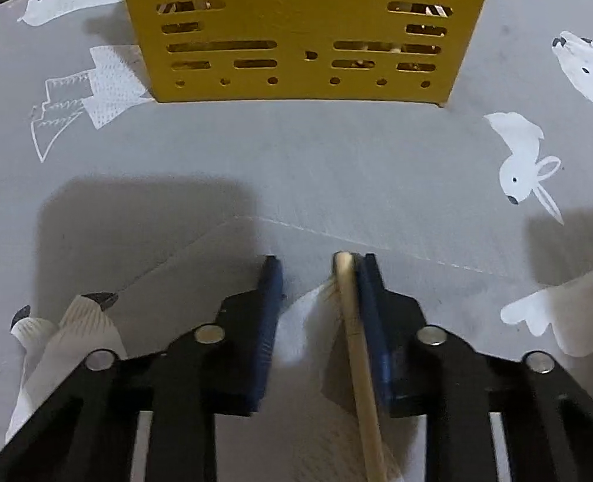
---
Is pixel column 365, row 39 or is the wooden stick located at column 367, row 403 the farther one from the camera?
Of pixel column 365, row 39 and the wooden stick located at column 367, row 403, the one sitting further away is pixel column 365, row 39.
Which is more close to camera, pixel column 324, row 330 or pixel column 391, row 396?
Between pixel column 324, row 330 and pixel column 391, row 396, the one more in the foreground is pixel column 391, row 396.
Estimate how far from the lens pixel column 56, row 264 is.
From the lens, pixel column 56, row 264 is about 13 cm away.
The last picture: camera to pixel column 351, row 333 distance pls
The depth of pixel column 351, row 333 is 12 cm.
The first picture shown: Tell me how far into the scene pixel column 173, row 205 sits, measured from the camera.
The photo places pixel column 173, row 205 at a depth of 14 cm.
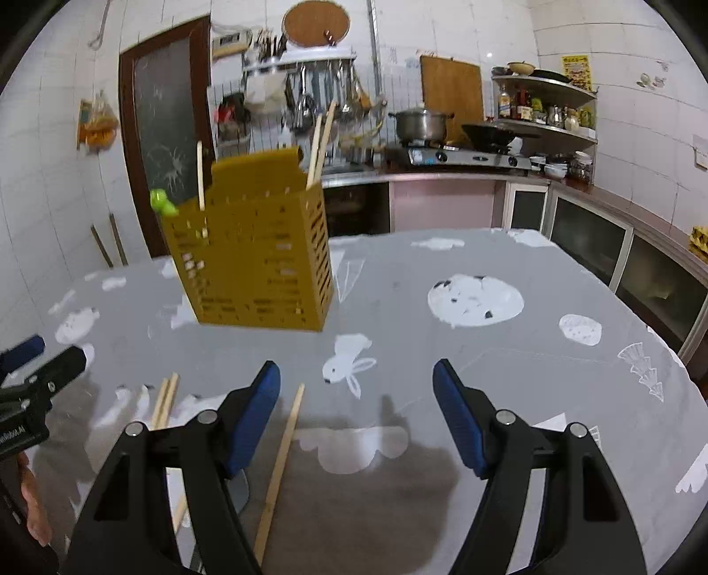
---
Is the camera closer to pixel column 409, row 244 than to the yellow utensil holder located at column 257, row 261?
Nope
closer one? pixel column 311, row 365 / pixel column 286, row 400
Comparing pixel column 311, row 365 and pixel column 286, row 400, the smaller distance from the camera belongs to pixel column 286, row 400.
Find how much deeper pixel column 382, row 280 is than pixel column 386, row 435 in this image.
Relative to pixel column 386, row 435, pixel column 382, row 280 is further back by 16 cm.
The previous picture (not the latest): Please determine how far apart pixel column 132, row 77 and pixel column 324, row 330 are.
Pixel column 132, row 77 and pixel column 324, row 330 are 16 cm apart.
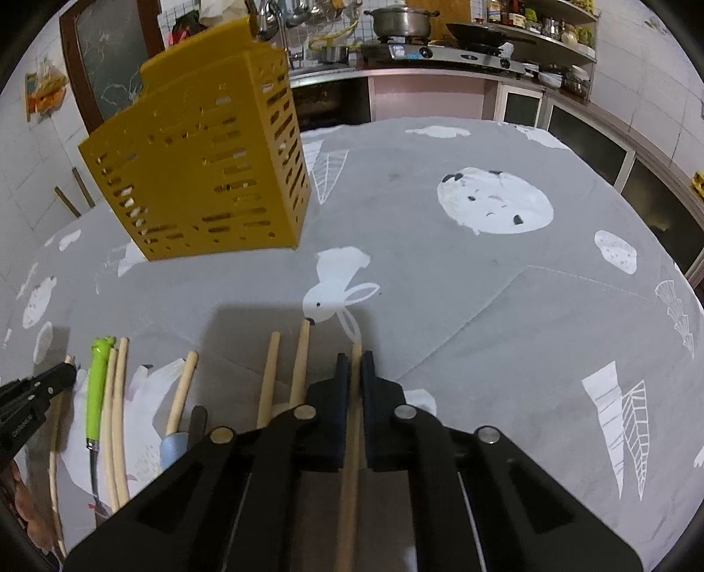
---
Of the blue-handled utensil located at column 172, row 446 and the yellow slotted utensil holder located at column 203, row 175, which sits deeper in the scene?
In terms of distance to the camera, between the blue-handled utensil located at column 172, row 446 and the yellow slotted utensil holder located at column 203, row 175 the larger belongs to the yellow slotted utensil holder.
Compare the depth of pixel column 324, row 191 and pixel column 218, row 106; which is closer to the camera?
In this photo, of pixel column 324, row 191 and pixel column 218, row 106, the one closer to the camera is pixel column 218, row 106.
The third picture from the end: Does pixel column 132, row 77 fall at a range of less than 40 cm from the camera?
Yep
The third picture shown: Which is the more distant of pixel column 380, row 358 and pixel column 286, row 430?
Of pixel column 380, row 358 and pixel column 286, row 430, the more distant from the viewpoint is pixel column 380, row 358.
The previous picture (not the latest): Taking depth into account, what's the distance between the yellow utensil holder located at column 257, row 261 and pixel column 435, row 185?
The vector from the yellow utensil holder located at column 257, row 261 to pixel column 435, row 185 has a length of 100 cm.
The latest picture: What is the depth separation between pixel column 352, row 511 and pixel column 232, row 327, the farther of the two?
Taking pixel column 352, row 511 as the reference, pixel column 232, row 327 is farther away by 6 cm.
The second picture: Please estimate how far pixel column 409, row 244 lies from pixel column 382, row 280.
The 3D distance between pixel column 409, row 244 and pixel column 382, row 280 comes to 10 cm.
